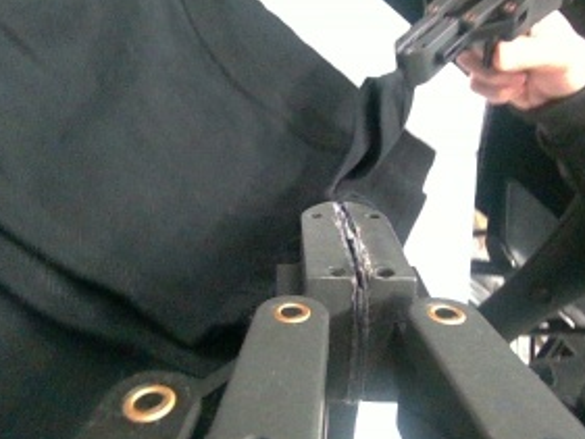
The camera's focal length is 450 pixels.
(1) How far is pixel (244, 177) from where the picture was taken, in cm? No need to be exact.
Solution: around 23 centimeters
(2) Report the depth value at pixel (21, 78). [cm] No need to be exact.
Solution: around 19 centimeters
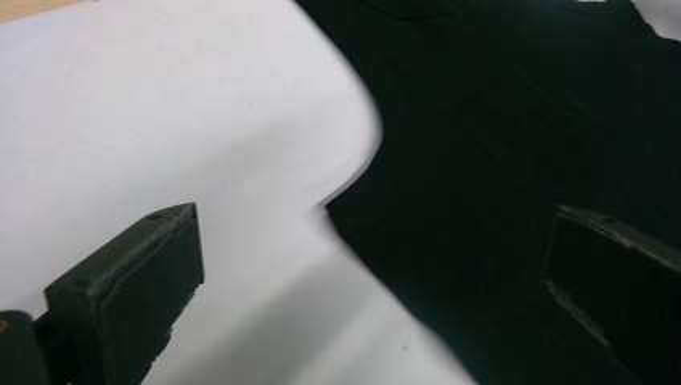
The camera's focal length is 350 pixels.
(3) How far is pixel (668, 214) from where the picture was taken, in cm? No need to be exact.
Solution: around 21 centimeters
(4) Report the depth value at pixel (474, 170). [cm] No need to be exact.
Solution: around 19 centimeters
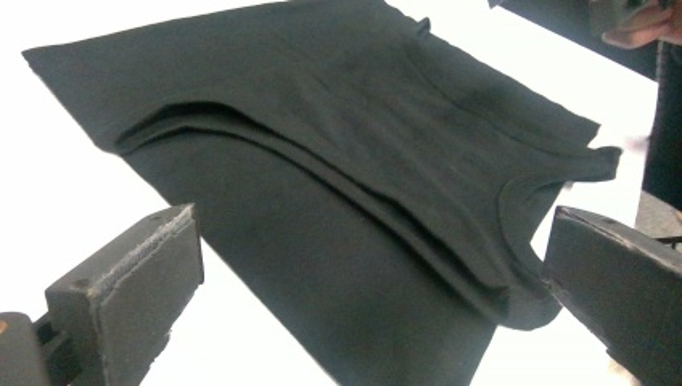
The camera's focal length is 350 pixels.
(5) How far is pixel (470, 351) from where the picture was taken, in cm? No need to be exact.
Solution: around 17 centimeters
(6) Report the depth value at pixel (324, 36). [cm] No need to be exact.
Solution: around 34 centimeters
